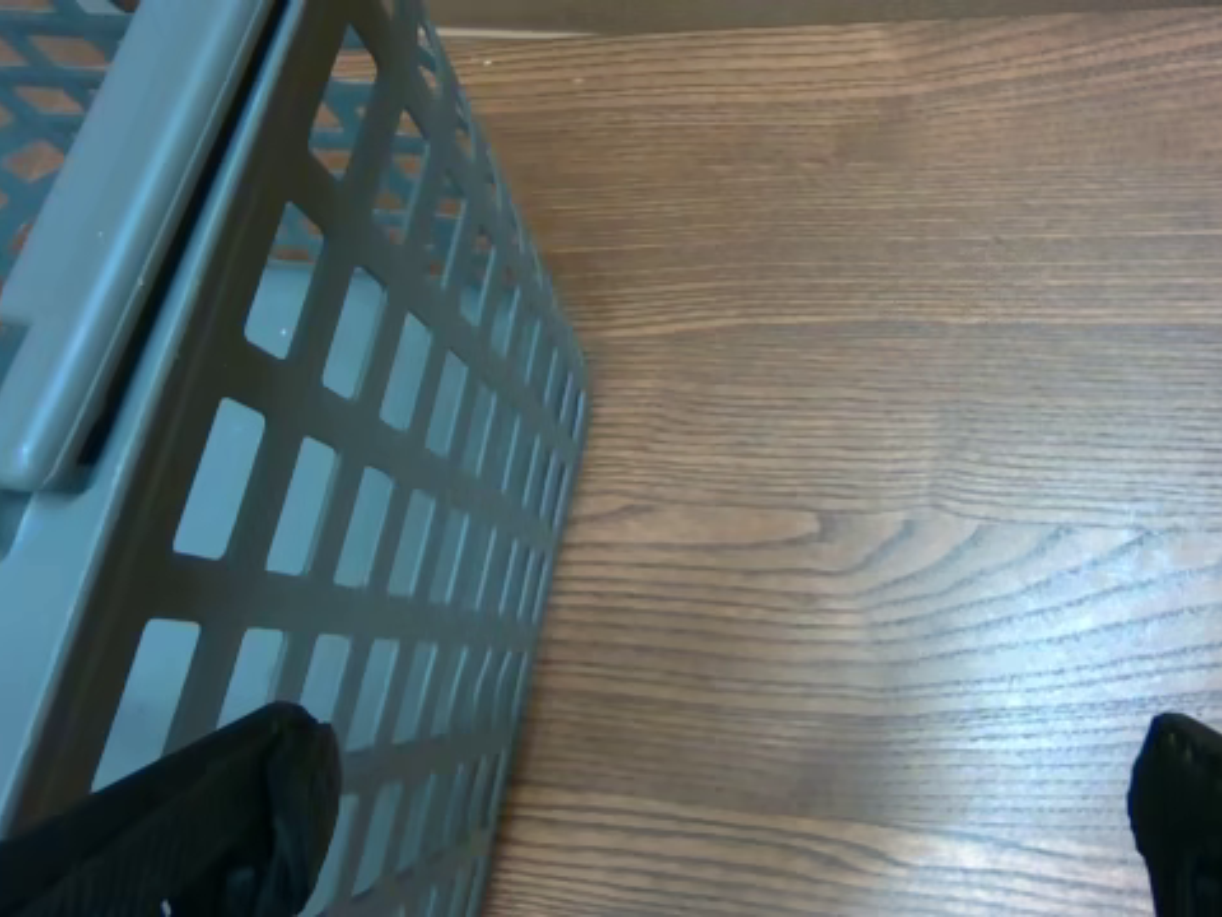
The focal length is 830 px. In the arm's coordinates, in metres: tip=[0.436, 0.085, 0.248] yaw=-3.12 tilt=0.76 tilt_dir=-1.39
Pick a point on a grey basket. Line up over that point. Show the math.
Grey basket: pixel (299, 396)
Going straight down, the gripper lands at: (807, 724)
Error right in the image ≈ -0.077 m
Error up in the image ≈ 0.057 m
Image right, in the arm's axes = (cos(yaw), sin(yaw)) = (cos(-3.12), sin(-3.12)) = (-1.000, -0.022)
Image up, in the arm's axes = (-sin(yaw), cos(yaw)) = (0.022, -1.000)
Move = error right * image right + error up * image up = -0.077 * (-1.000, -0.022) + 0.057 * (0.022, -1.000) = (0.078, -0.055) m
Target = tip + move = (0.436, 0.085) + (0.078, -0.055) = (0.514, 0.030) m
Length of the move = sqrt(0.078^2 + (-0.055)^2) = 0.095 m
Lined up before the move (within 0.02 m)? 0.095 >= 0.02, so no
